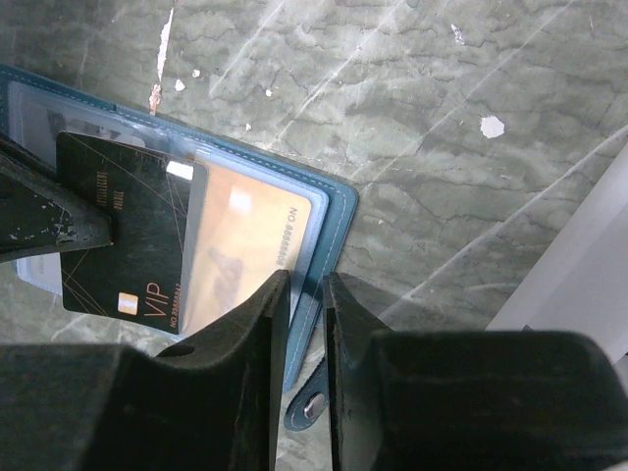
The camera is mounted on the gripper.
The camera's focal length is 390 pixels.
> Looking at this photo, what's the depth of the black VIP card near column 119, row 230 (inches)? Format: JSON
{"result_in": 6.2}
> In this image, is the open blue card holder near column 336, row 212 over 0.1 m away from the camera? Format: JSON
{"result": true}
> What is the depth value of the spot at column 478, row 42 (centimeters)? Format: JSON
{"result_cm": 11.5}
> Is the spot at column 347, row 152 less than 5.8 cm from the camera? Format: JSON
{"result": false}
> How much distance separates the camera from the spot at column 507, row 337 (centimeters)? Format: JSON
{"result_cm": 3.4}
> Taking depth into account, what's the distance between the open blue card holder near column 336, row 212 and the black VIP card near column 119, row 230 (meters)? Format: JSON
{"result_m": 0.090}
